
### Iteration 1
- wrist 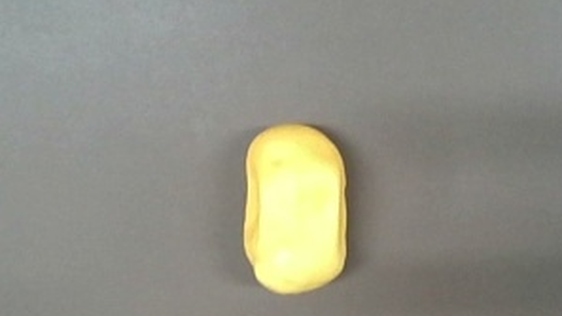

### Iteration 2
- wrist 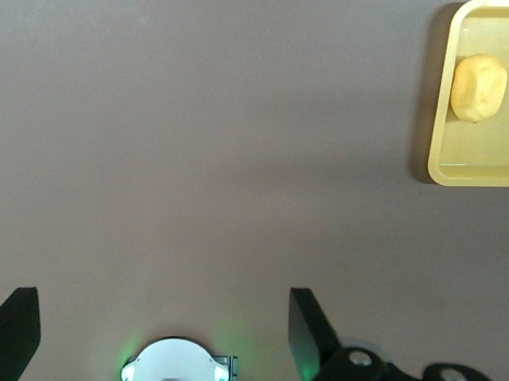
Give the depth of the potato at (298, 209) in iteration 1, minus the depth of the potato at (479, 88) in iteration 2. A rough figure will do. -199mm.
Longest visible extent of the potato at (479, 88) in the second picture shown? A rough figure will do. ~91mm.
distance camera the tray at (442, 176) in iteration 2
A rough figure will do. ~615mm.
